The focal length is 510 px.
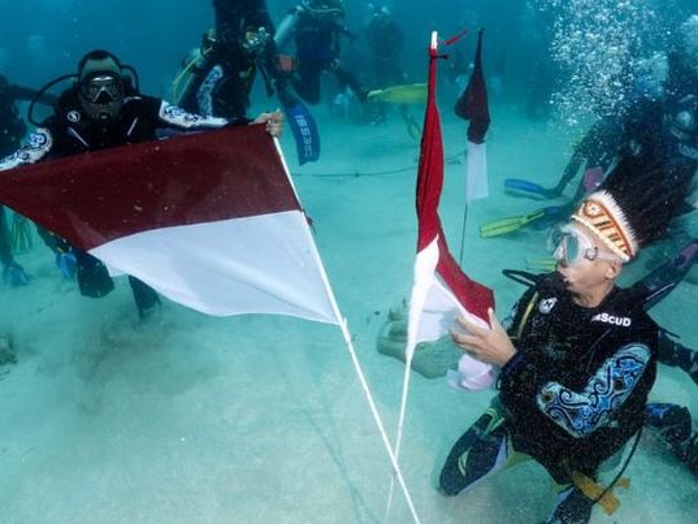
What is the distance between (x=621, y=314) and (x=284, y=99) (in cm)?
676

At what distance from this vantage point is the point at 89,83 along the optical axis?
4.12m

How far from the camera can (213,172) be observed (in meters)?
3.19

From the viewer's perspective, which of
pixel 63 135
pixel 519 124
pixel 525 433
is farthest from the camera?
pixel 519 124

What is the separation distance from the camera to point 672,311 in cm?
675

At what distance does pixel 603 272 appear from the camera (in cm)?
276

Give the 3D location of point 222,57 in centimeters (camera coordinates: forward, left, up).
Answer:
(663, 171, 276)

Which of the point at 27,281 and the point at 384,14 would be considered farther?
the point at 384,14

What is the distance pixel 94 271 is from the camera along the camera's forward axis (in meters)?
5.77

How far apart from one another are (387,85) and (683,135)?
1151 centimetres

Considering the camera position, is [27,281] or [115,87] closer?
[115,87]

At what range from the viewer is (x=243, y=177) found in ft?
10.4

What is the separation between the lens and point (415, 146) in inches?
558

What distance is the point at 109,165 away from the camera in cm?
307

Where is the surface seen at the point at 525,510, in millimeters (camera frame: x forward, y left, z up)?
(4169, -1362, -1927)

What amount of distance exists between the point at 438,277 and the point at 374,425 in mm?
2744

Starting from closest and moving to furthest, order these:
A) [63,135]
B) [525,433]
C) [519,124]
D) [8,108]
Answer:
1. [525,433]
2. [63,135]
3. [8,108]
4. [519,124]

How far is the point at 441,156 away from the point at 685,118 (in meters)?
6.28

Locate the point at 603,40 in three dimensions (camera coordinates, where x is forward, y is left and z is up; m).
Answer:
(22.04, -10.72, 9.39)

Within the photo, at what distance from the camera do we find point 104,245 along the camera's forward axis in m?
3.19

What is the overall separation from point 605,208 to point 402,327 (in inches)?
135

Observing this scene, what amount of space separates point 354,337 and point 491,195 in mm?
5629

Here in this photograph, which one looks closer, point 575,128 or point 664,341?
point 664,341
